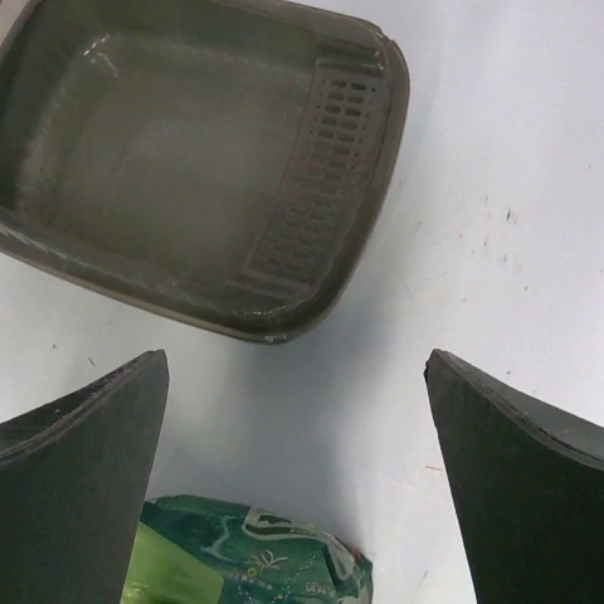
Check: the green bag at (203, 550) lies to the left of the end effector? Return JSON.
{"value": true}
